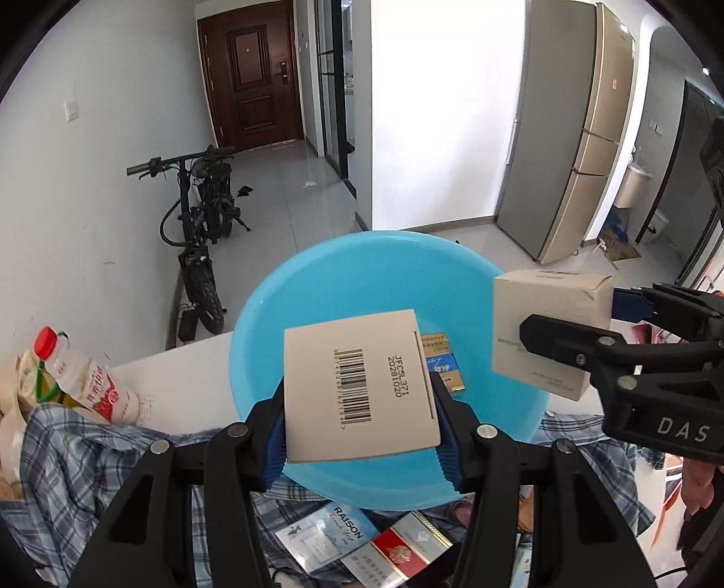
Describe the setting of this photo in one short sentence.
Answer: It is the inside of a home with a tiled floor and white walls.
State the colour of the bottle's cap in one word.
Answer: Red
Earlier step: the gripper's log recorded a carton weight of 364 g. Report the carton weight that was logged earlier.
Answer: 364 g
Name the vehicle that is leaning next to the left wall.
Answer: a black bicycle
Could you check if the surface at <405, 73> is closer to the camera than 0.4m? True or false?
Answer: false
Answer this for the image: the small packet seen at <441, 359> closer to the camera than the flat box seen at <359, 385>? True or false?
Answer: false
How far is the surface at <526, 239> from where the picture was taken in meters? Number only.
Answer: 1.583
